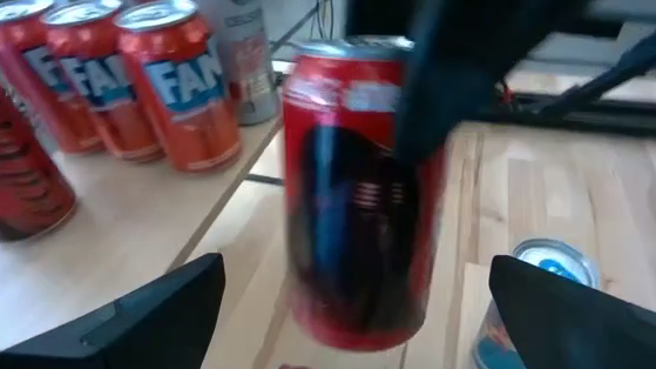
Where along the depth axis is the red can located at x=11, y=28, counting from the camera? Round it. 28 cm
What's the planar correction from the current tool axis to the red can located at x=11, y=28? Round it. left 24 cm, up 8 cm
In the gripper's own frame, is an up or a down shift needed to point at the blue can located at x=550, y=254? down
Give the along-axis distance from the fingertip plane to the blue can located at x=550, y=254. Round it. 13 cm
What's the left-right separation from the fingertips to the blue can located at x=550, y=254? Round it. right 14 cm
